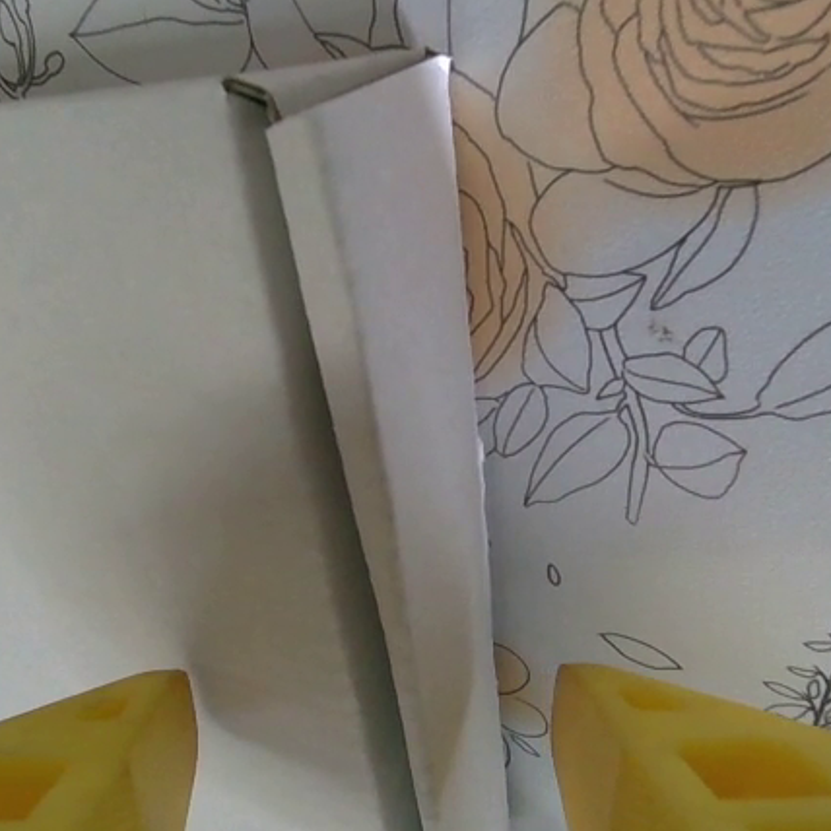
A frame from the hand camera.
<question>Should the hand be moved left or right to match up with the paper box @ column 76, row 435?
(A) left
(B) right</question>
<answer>A</answer>
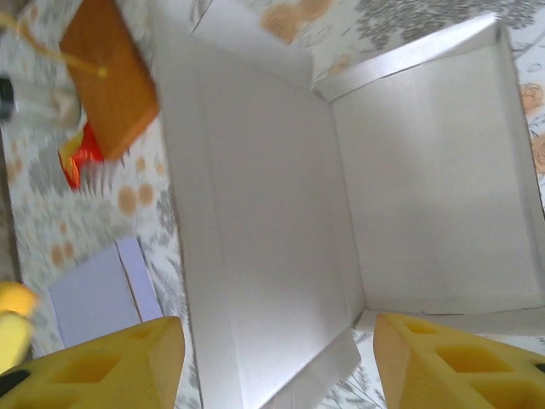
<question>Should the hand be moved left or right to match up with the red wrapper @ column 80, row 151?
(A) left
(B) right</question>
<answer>A</answer>
